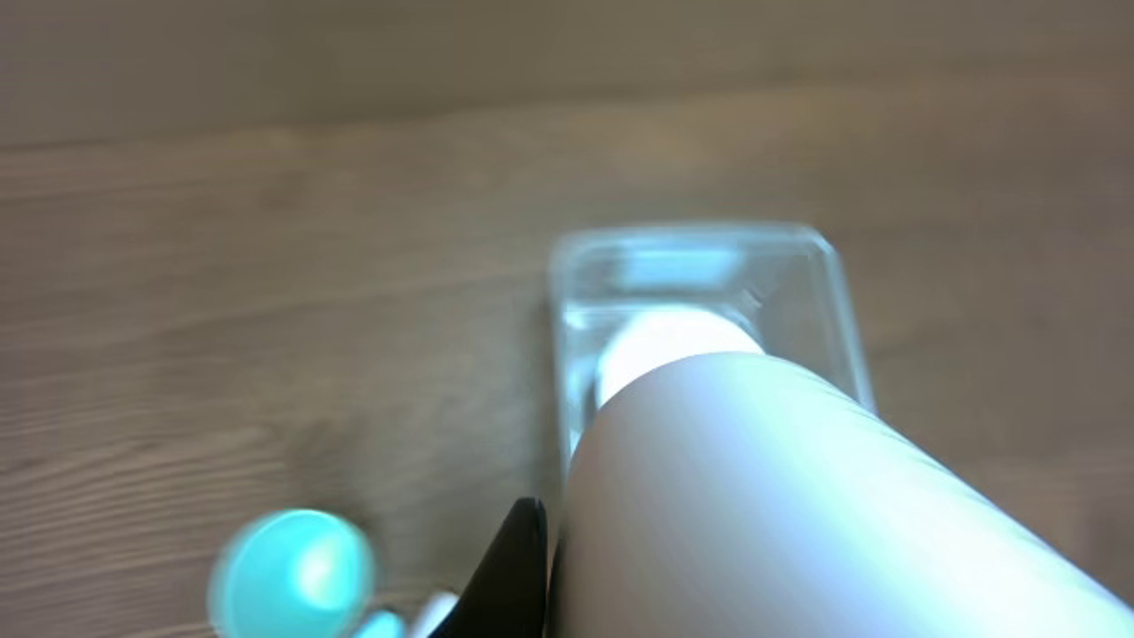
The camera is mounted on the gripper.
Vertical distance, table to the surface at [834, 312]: 10 centimetres
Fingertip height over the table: 33 centimetres
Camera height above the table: 43 centimetres
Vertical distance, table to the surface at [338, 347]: 0 centimetres
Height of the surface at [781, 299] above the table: 4 centimetres
